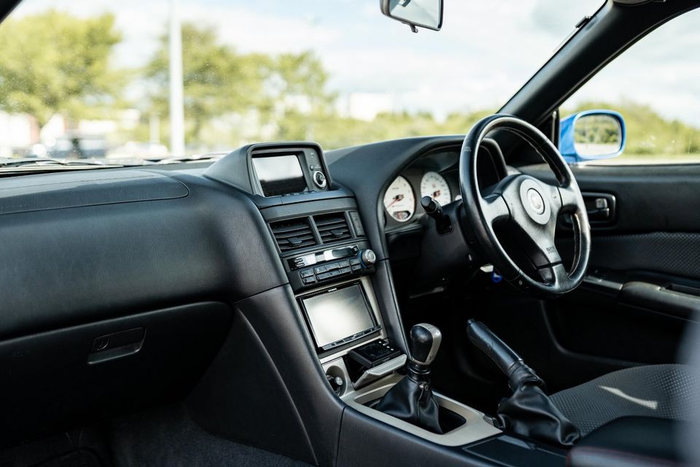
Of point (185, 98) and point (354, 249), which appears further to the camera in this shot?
point (185, 98)

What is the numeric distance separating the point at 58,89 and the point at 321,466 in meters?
2.81

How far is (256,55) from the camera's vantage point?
550 inches

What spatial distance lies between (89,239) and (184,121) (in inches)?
402

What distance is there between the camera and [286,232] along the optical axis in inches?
81.7

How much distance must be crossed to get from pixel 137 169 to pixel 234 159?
0.42 m

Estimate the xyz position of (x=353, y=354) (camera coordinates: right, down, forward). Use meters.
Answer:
(0.01, 0.40, 2.07)

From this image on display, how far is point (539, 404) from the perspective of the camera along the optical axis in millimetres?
1628

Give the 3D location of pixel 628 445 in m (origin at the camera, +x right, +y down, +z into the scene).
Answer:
(0.41, 0.31, 0.93)

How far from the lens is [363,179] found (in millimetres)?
2385

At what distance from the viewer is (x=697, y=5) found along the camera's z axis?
7.70 ft

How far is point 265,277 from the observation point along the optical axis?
1.96 metres

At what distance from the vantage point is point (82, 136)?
2811 millimetres

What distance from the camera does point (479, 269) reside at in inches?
99.9

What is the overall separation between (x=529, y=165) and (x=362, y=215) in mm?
1117

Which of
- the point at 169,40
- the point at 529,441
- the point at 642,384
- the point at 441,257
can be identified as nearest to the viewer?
the point at 529,441

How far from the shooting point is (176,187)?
203cm

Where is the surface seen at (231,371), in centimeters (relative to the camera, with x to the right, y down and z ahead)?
(-40, 47, 215)

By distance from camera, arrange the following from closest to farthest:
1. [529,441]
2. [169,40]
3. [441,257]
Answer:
[529,441] → [441,257] → [169,40]

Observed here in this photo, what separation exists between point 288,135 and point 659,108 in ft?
37.5

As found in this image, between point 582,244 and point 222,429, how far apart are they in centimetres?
141

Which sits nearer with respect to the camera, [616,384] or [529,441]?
[529,441]

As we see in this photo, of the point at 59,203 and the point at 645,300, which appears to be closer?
the point at 59,203
